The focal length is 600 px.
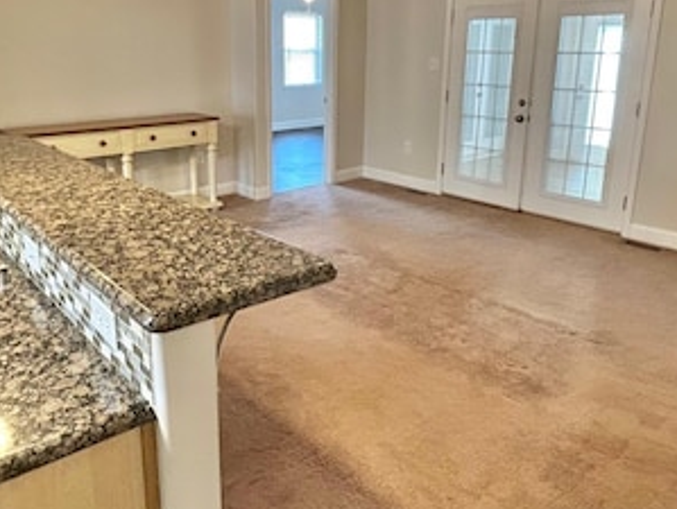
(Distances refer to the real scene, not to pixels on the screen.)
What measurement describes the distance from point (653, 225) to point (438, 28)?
248 cm

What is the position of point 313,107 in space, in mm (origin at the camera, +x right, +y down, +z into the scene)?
(-417, -2335, 9111)

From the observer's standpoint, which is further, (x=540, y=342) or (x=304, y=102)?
(x=304, y=102)

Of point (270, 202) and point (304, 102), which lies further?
point (304, 102)

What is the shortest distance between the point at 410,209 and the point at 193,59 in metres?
2.37

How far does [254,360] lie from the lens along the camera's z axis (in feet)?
9.48

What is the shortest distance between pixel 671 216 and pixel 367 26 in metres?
3.29

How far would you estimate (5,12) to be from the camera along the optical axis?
13.2 ft

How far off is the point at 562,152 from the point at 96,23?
12.8ft

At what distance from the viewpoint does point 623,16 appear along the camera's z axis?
4.28 metres

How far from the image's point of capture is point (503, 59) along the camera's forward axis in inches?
199

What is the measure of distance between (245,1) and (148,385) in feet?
15.6

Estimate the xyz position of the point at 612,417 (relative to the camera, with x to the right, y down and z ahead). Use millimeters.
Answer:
(1088, 635, 2548)

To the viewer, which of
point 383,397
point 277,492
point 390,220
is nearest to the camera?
point 277,492

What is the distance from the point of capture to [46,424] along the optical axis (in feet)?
3.14

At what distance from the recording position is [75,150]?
426 cm

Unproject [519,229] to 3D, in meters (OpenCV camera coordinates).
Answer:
(1.42, -0.23, 4.84)

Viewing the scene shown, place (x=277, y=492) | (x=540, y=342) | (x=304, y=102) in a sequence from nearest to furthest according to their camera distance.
(x=277, y=492) → (x=540, y=342) → (x=304, y=102)

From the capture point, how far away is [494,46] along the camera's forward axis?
508cm

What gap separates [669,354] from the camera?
3043mm

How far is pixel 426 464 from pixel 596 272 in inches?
90.9

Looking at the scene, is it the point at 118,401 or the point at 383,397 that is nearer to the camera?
the point at 118,401

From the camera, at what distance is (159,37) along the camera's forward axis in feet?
16.0
